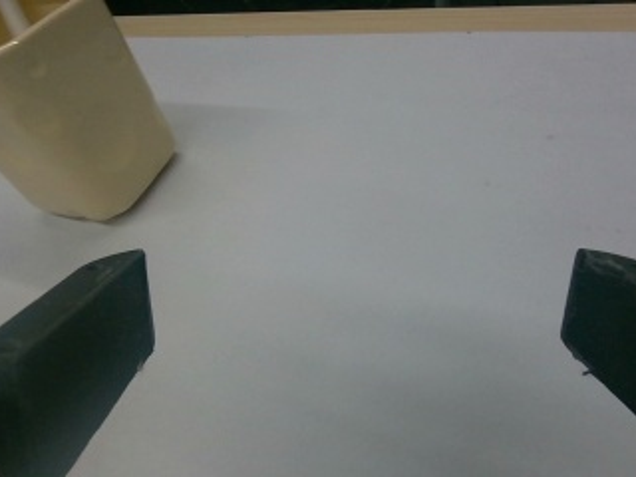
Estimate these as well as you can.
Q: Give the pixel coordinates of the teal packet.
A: I can't spot any teal packet.
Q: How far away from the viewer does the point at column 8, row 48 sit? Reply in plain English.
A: About 7 inches.
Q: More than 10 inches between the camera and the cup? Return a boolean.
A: false
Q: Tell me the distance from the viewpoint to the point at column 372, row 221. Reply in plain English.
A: I'd say 9 inches.
